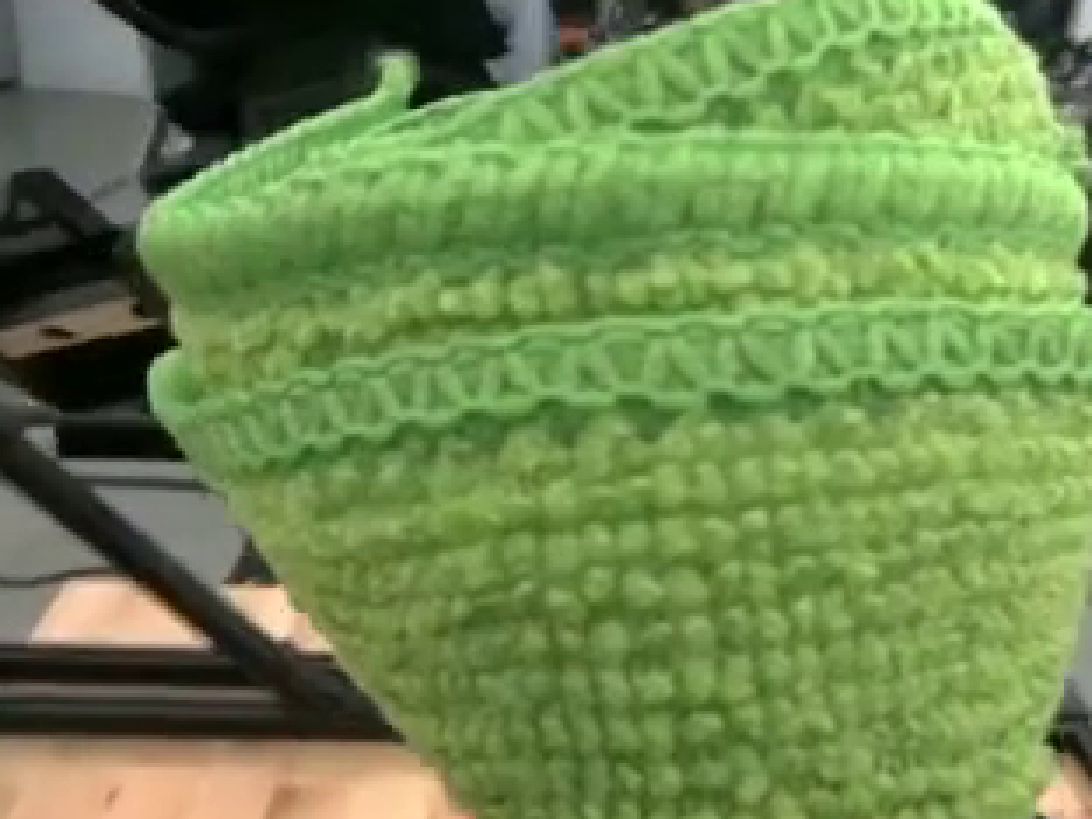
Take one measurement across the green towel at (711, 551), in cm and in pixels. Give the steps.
Physical size ≈ 4.6 cm
Edge pixels: (430, 759), (1081, 279)
Size in pixels = sqrt((1081 - 430)^2 + (759 - 279)^2) = 809 px
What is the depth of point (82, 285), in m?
0.21
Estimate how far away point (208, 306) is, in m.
0.07
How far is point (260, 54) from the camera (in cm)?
18.6
